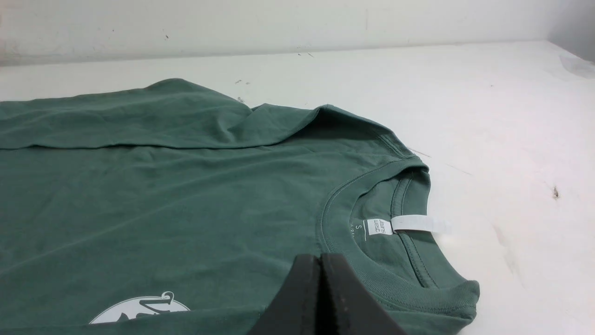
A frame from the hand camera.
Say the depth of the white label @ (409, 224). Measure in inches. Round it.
about 14 in

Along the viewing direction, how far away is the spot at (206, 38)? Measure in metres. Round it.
about 0.72 m

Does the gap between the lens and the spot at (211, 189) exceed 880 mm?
no

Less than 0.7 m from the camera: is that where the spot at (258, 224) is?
yes

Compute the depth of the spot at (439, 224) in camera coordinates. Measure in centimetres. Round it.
about 35 cm

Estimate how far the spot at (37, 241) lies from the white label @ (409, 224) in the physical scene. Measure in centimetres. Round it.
about 31 cm

